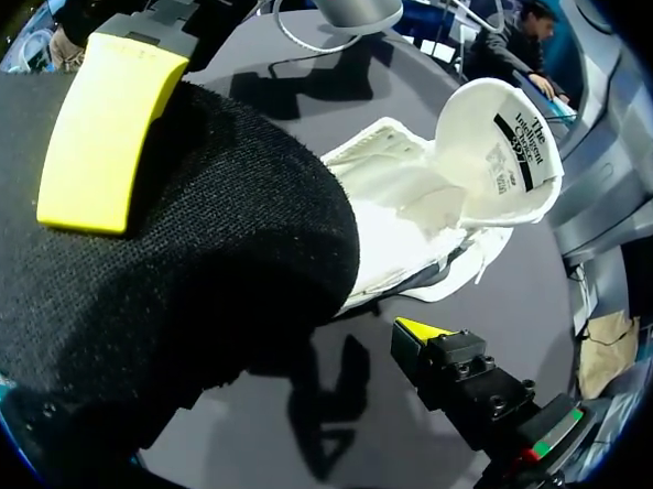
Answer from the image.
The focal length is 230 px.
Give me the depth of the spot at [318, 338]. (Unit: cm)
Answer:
18.0 centimeters
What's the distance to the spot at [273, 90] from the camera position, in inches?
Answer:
11.3 inches
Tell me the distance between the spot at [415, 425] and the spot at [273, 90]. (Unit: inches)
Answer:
17.6 inches
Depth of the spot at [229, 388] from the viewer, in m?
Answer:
0.159 meters
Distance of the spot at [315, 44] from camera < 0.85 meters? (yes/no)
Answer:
yes
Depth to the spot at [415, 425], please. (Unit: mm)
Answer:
152 millimeters
